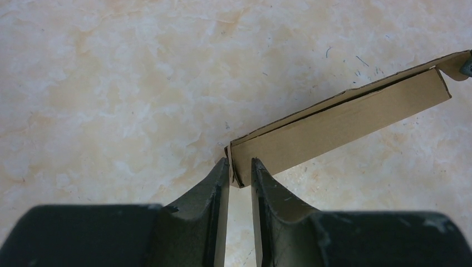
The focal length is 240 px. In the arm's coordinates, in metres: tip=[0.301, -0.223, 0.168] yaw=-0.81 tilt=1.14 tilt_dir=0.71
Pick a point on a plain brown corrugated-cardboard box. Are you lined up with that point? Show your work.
Plain brown corrugated-cardboard box: at (361, 110)
Going straight down, the gripper lands at: (237, 168)
Gap right in the picture ≈ 0.098 m
Gap up in the picture ≈ 0.046 m
Picture right, in the arm's axes = (cos(yaw), sin(yaw)) = (cos(-0.81), sin(-0.81)) = (0.689, -0.724)
Picture up, in the arm's axes = (-sin(yaw), cos(yaw)) = (0.724, 0.689)
Move = gap right * picture right + gap up * picture up = 0.098 * (0.689, -0.724) + 0.046 * (0.724, 0.689) = (0.101, -0.039) m
New position = tip + move = (0.301, -0.223) + (0.101, -0.039) = (0.402, -0.262) m
Distance to move = sqrt(0.101^2 + (-0.039)^2) = 0.108 m
Lined up (within 0.02 m)? 0.108 >= 0.02, so no
